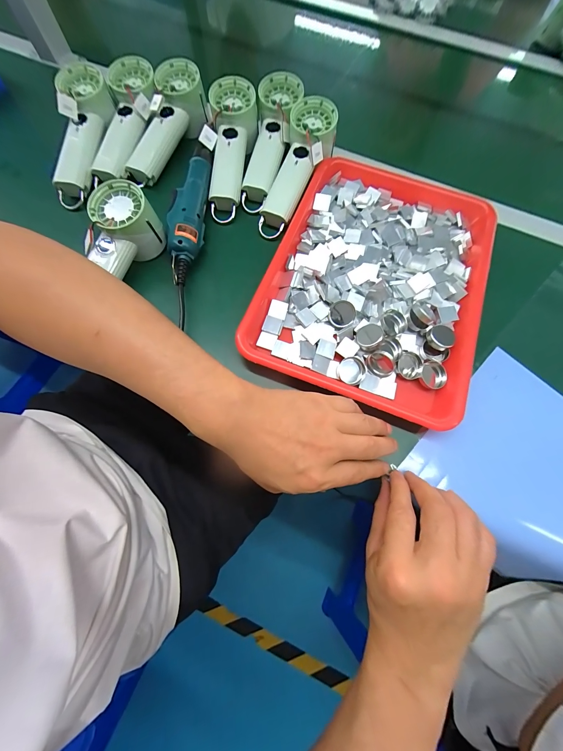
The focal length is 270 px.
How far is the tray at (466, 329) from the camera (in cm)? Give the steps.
Edges: (235, 332), (465, 408)
Physical span ≈ 30.1 cm
Apparent span = √((465 - 235)² + (408 - 332)²) = 242 px
Distance from the camera = focal length · physical span / apparent span = 270 · 30.1 / 242 = 33.6 cm
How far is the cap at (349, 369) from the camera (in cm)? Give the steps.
Edges: (336, 370), (366, 370)
Physical span ≈ 3.3 cm
Apparent span = 366 - 336 = 30 px
Distance from the camera = focal length · physical span / apparent span = 270 · 3.3 / 30 = 29.7 cm
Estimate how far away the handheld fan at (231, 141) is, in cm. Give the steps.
Edges: (230, 75), (231, 222)
Physical span ≈ 20.0 cm
Apparent span = √((231 - 230)² + (222 - 75)²) = 147 px
Distance from the camera = focal length · physical span / apparent span = 270 · 20.0 / 147 = 36.7 cm
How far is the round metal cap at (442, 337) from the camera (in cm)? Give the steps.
Edges: (425, 337), (455, 337)
Physical span ≈ 3.4 cm
Apparent span = 455 - 425 = 30 px
Distance from the camera = focal length · physical span / apparent span = 270 · 3.4 / 30 = 30.6 cm
